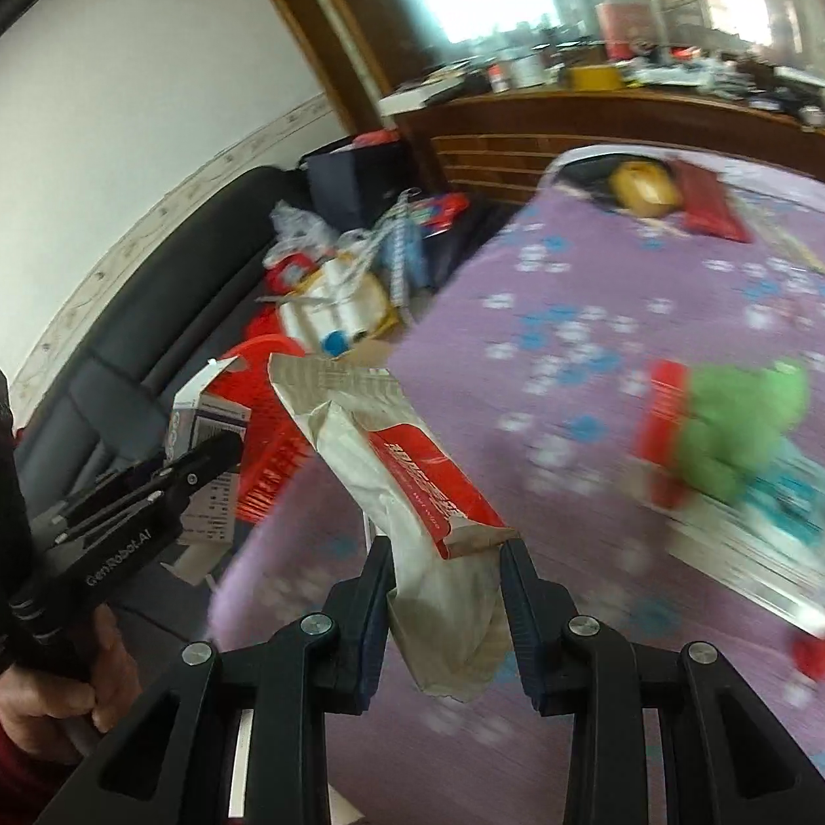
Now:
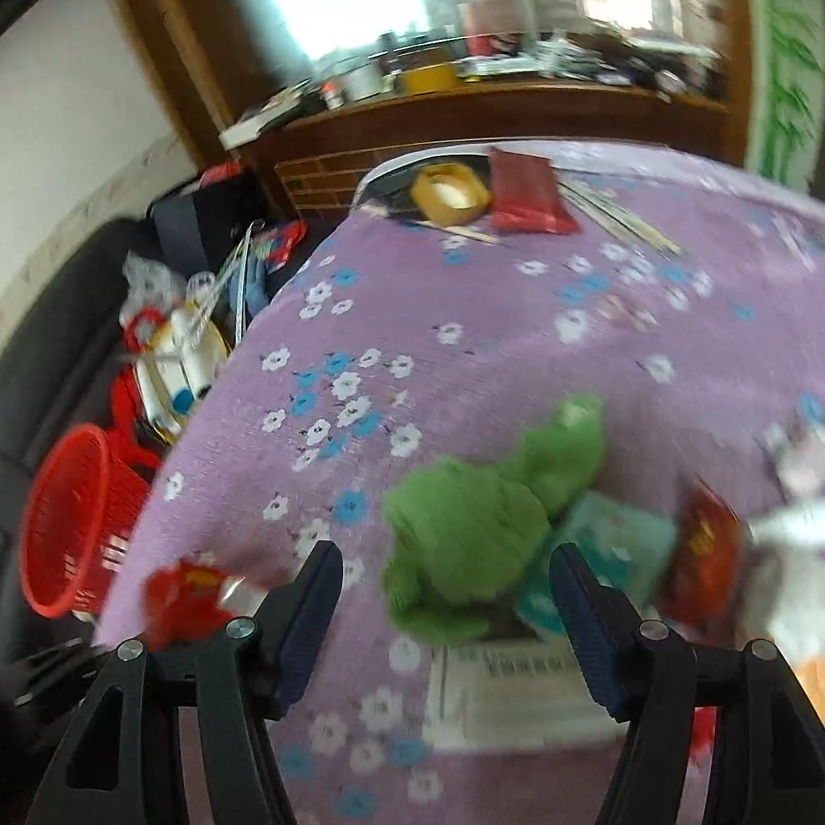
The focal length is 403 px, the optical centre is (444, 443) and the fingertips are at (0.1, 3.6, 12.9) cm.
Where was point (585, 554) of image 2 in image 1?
[784, 476]
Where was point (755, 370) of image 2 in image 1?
out of view
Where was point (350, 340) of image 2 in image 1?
[570, 296]
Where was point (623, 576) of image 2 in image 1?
[807, 499]
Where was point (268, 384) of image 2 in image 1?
[492, 320]
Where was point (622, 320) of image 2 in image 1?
[790, 320]
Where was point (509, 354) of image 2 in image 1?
[710, 329]
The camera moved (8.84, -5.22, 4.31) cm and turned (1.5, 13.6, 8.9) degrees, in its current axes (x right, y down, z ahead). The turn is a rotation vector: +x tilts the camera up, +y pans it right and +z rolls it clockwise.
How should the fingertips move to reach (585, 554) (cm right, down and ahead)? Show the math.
Same point in image 1: (784, 476)
Lens distortion: too large to triangulate
Depth by eye ≈ 17.5 cm
Right of the camera ≈ 6.6 cm
Down from the camera ≈ 5.2 cm
Offset = (right, down, depth) - fingertips = (6.6, 5.2, 17.5) - (0.1, 3.6, 12.9) = (6.5, 1.6, 4.6) cm
Between the fingers? no
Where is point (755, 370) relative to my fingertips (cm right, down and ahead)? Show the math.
Same point in image 1: out of view, so can't triangulate
Depth by eye ≈ 22.5 cm
Right of the camera ≈ 22.7 cm
Down from the camera ≈ -5.3 cm
Offset = (right, down, depth) - fingertips = (22.7, -5.3, 22.5) - (0.1, 3.6, 12.9) = (22.6, -8.9, 9.6) cm
Between the fingers? no
